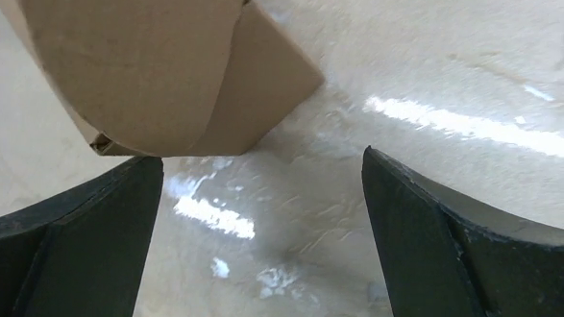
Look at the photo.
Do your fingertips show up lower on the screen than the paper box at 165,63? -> Yes
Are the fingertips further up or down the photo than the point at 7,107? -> Down
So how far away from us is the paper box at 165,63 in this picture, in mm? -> ~95 millimetres
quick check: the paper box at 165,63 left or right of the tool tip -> Left
